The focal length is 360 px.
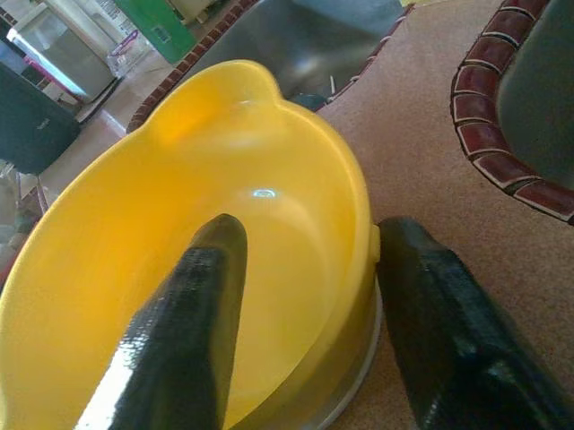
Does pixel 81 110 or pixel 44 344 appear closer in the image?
pixel 44 344

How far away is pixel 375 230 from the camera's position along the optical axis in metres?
0.087

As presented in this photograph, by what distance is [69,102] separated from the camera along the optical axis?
86.9 cm

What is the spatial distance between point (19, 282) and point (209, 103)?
4.03 inches

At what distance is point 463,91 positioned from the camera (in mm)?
158

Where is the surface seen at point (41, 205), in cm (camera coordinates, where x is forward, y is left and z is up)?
(51.8, 35.5, 0.7)

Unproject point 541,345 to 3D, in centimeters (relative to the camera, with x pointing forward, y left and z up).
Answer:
(8.7, -6.2, -3.3)

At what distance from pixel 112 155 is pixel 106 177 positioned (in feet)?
0.033

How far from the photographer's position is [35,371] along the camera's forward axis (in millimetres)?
126

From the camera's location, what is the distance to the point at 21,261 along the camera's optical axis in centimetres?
14.3

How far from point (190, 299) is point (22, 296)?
0.375ft

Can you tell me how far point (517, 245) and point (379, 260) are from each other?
0.164 feet

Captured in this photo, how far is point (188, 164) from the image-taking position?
164mm

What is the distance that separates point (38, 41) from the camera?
776 millimetres

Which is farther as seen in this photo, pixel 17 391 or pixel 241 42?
pixel 241 42

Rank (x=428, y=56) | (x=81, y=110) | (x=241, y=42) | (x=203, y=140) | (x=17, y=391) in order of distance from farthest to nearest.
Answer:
(x=81, y=110)
(x=241, y=42)
(x=428, y=56)
(x=203, y=140)
(x=17, y=391)

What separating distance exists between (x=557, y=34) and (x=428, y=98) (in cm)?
8.3

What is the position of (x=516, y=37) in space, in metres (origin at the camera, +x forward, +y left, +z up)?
(0.168, -0.107, 0.081)

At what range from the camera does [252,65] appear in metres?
0.136

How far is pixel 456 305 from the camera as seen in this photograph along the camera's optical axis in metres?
0.062

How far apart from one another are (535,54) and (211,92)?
0.156 m

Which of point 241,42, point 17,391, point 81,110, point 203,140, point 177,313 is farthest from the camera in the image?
point 81,110

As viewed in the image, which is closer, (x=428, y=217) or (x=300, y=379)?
(x=300, y=379)
